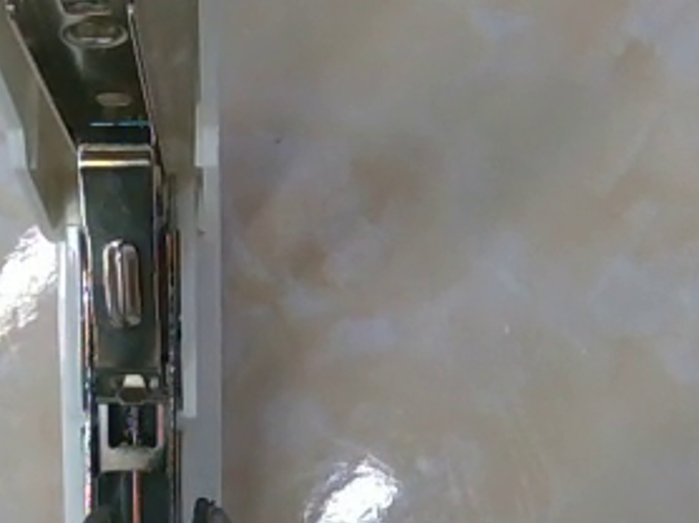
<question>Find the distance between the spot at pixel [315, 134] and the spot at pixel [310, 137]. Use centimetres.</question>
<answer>0.1 centimetres</answer>
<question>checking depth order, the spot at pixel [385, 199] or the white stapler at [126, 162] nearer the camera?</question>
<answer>The white stapler at [126, 162]</answer>
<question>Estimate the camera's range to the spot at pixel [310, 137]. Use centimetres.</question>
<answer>18.9 centimetres</answer>
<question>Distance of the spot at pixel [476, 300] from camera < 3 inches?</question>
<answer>No</answer>
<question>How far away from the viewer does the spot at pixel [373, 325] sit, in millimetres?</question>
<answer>191 millimetres</answer>
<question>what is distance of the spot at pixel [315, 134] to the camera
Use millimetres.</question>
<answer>189 millimetres</answer>
